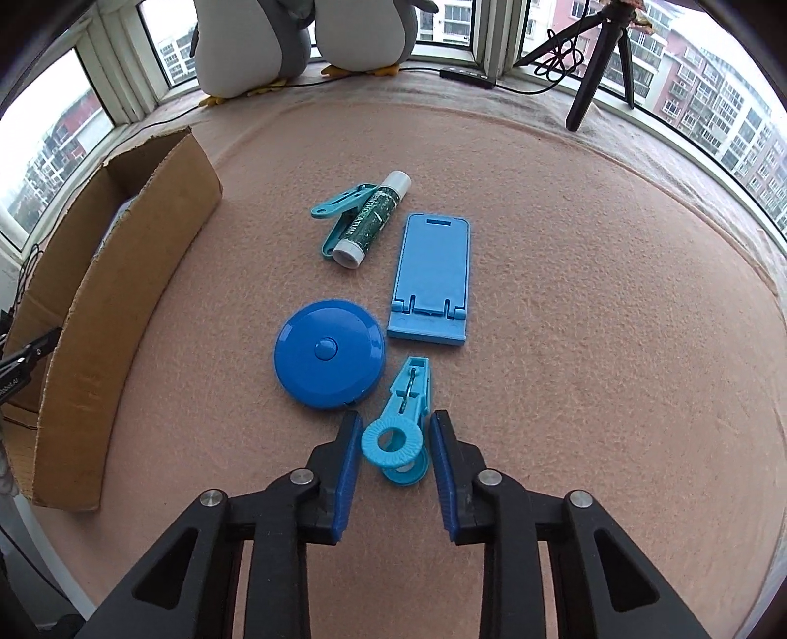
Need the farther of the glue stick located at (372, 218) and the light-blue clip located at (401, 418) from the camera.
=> glue stick
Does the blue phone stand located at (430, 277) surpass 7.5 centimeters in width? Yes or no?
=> no
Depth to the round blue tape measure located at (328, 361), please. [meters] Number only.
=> 0.125
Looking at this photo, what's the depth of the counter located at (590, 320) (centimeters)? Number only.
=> 14.2
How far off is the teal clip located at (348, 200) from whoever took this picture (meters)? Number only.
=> 0.148
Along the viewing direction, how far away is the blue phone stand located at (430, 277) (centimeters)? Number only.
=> 14.8
